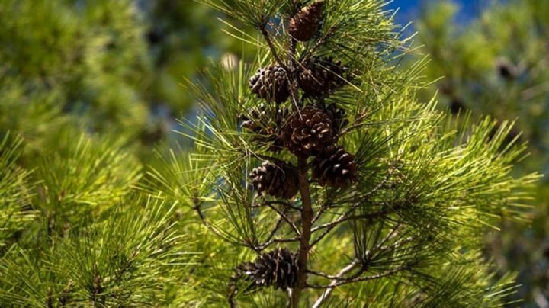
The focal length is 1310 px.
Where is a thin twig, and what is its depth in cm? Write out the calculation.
Pixel: (358, 279)
Edge pixels: (307, 287), (406, 267)
Apparent size = √((406 - 307)² + (287 - 267)²) = 101 px
Physical size ≈ 12.7 cm
Depth = focal length × physical size / apparent size = 1310 × 12.7 / 101 = 164.7 cm
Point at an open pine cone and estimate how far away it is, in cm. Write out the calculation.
Pixel: (271, 270)
Edge pixels: (237, 274), (296, 267)
Apparent size = √((296 - 237)² + (274 - 267)²) = 59 px
Physical size ≈ 7.4 cm
Depth = focal length × physical size / apparent size = 1310 × 7.4 / 59 = 164.3 cm
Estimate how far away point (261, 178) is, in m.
1.551
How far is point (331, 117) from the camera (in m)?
1.555
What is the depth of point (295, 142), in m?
1.522
